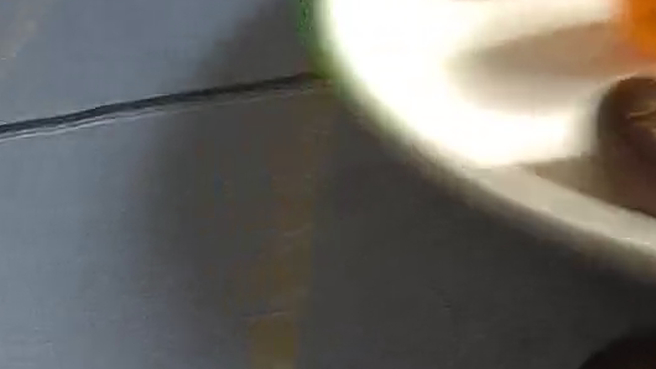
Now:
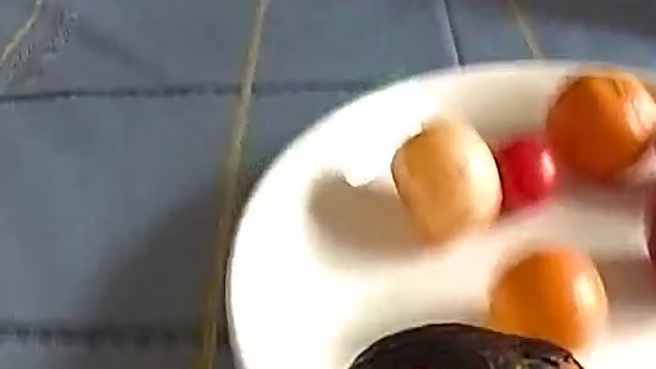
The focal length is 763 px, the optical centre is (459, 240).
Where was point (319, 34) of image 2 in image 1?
out of view
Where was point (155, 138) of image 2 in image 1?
out of view
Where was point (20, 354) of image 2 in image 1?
[128, 125]
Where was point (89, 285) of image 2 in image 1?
[203, 57]
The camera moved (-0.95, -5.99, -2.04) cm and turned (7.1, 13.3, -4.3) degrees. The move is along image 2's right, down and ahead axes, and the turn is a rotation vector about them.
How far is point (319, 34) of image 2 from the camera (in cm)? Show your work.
Match in image 1: out of view, so can't triangulate
Depth by eye ≈ 41.6 cm
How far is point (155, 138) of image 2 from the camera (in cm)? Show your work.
Match in image 1: out of view, so can't triangulate
Depth by eye ≈ 32.9 cm
